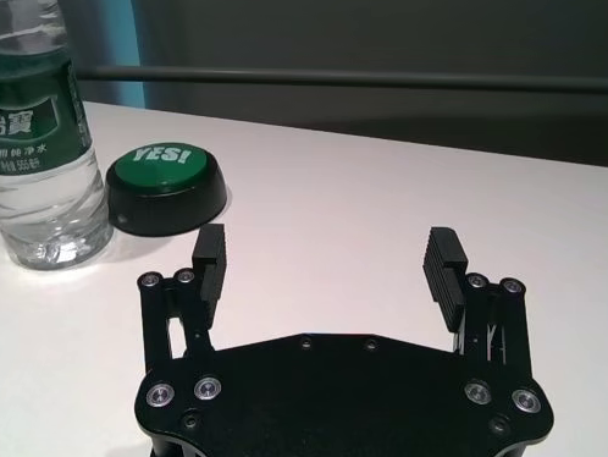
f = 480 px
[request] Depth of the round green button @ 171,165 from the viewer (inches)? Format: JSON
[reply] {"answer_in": 13.0}
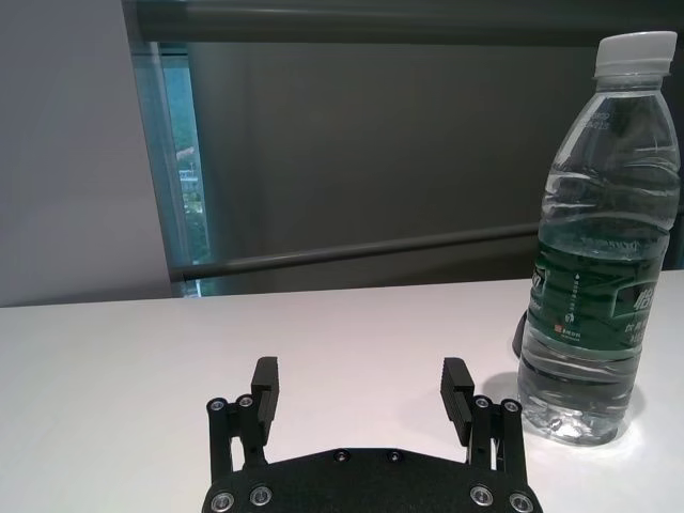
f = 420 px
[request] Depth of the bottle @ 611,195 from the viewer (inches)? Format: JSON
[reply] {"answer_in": 8.0}
